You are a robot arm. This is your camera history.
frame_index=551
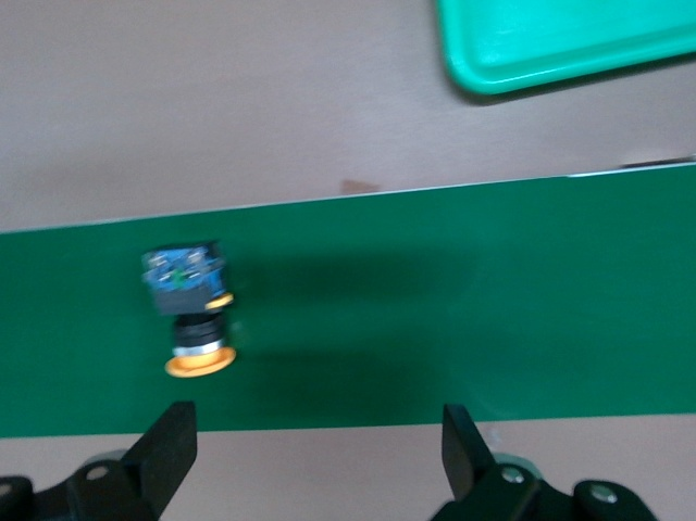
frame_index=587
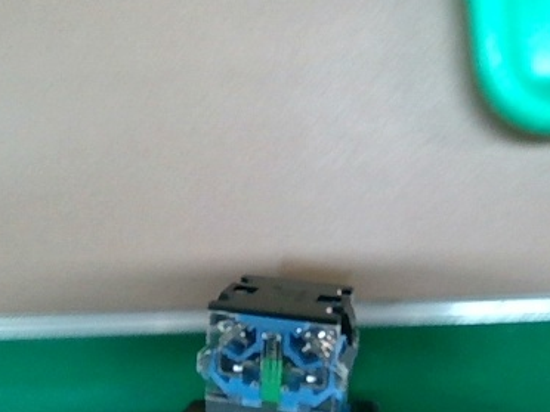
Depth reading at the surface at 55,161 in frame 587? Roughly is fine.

Roughly 26 centimeters.

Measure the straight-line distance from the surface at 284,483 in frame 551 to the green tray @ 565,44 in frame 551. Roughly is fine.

Roughly 41 centimeters.

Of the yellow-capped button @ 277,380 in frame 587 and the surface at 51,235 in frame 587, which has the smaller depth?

The yellow-capped button @ 277,380 in frame 587.

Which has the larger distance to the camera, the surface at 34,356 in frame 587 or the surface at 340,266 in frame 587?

The surface at 340,266 in frame 587.

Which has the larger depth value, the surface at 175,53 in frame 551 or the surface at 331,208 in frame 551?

The surface at 175,53 in frame 551.

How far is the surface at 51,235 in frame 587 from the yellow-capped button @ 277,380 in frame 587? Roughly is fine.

Roughly 15 centimeters.

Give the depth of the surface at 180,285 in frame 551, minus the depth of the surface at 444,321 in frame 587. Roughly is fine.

7 centimeters.

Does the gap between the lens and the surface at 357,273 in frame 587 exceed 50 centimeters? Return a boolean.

False

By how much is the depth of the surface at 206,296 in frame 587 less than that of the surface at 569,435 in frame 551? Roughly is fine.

9 centimeters.

